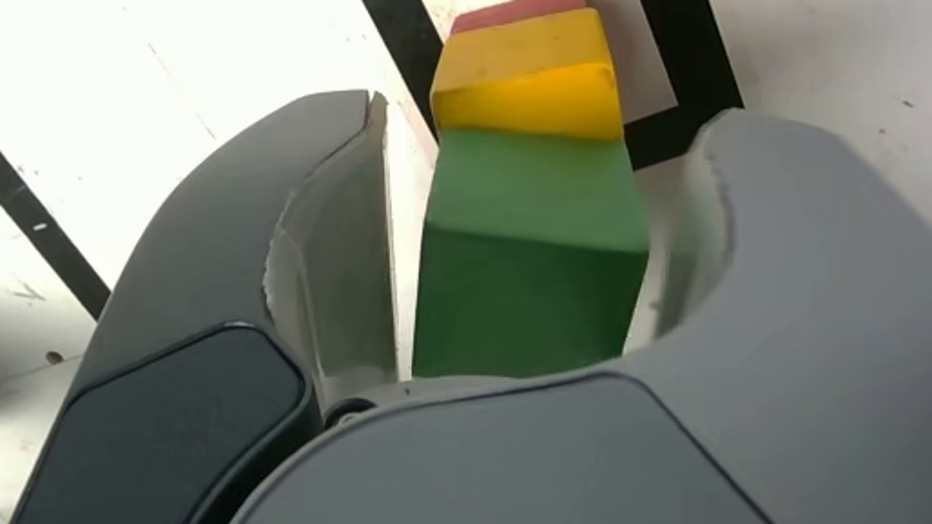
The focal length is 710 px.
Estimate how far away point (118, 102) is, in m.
0.270
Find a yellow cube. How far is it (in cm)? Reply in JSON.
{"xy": [537, 73], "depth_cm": 15.2}
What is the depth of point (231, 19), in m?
0.245
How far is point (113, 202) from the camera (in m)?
0.295
